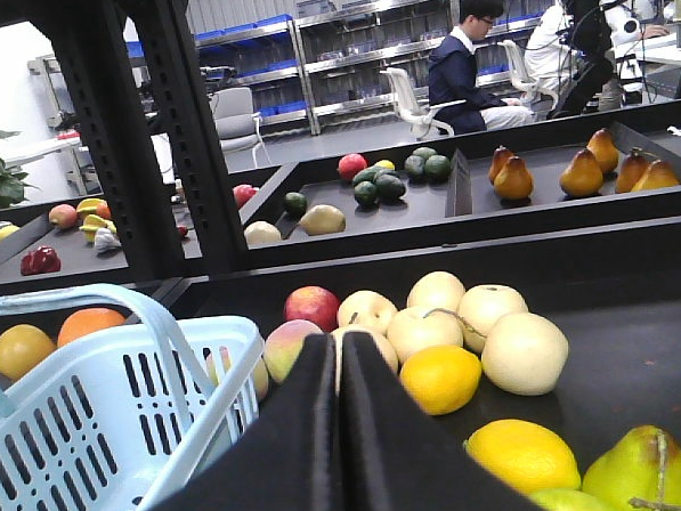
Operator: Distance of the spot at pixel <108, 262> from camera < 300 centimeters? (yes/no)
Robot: Yes
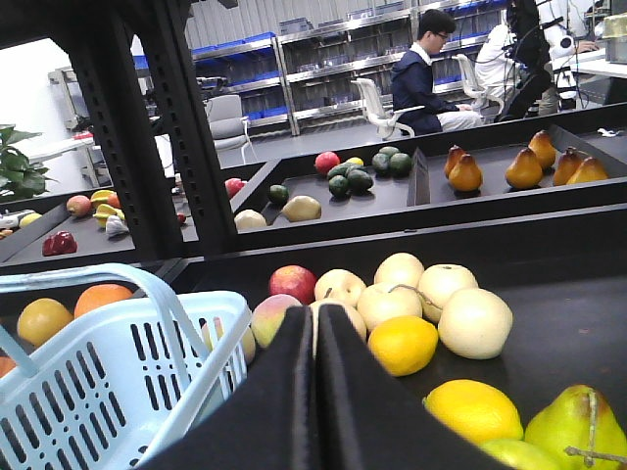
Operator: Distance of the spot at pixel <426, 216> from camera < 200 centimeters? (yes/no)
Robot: Yes
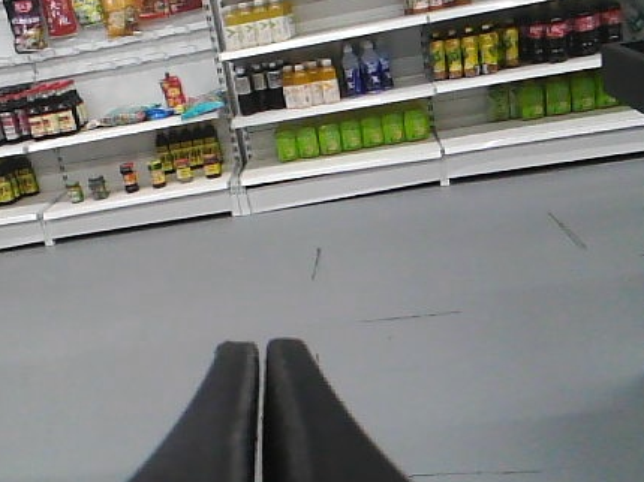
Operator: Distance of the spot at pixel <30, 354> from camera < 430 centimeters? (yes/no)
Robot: Yes
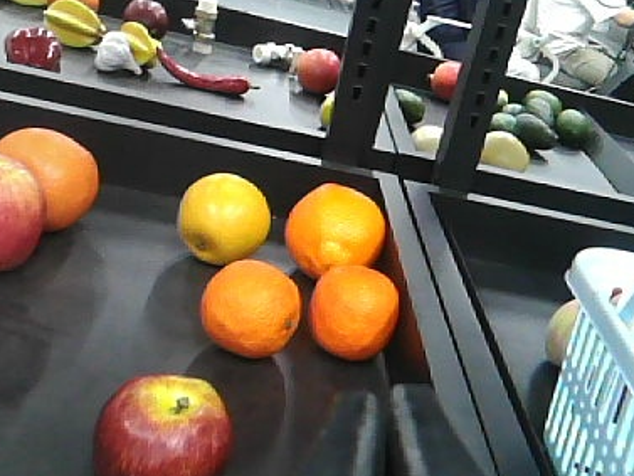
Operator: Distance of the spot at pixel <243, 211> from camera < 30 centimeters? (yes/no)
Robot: No
